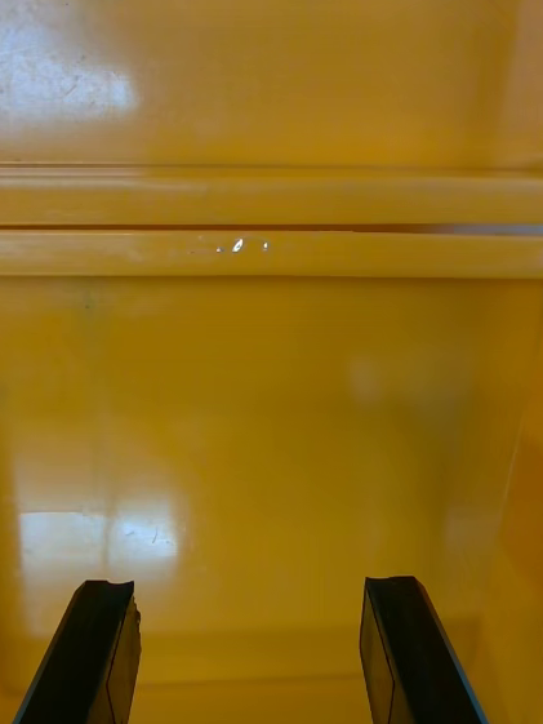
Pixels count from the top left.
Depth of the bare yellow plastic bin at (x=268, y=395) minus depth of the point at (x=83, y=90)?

The bare yellow plastic bin at (x=268, y=395) is 0.055 meters farther back.

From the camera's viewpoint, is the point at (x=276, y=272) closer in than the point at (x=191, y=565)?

yes

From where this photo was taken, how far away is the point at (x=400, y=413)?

Close to 0.270 meters.

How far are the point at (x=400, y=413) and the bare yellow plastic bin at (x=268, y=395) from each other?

Just about 0.071 meters.

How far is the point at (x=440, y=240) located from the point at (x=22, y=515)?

I'd say 0.250 meters.

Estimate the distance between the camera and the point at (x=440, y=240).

Estimated at 0.172 meters.

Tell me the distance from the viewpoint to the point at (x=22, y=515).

Looks like 0.271 meters.

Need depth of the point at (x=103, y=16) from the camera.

Around 0.195 meters.

